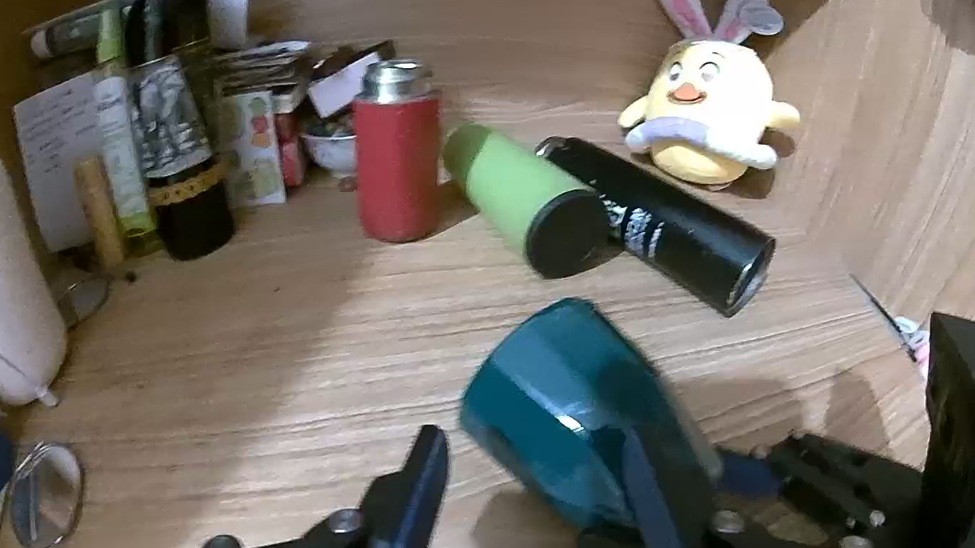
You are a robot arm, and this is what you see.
Since the red flask at (396, 181) won't move, the yellow plush chick must go to the left in the image to meet it.
In this picture, the red flask at (396, 181) is positioned, with respect to the black flask at (669, 225), to the left.
In the frame, the yellow plush chick relative to the green flask at (524, 203) is on the right.
The way the yellow plush chick must go, vertically in the frame, to land at the black flask at (669, 225) is down.
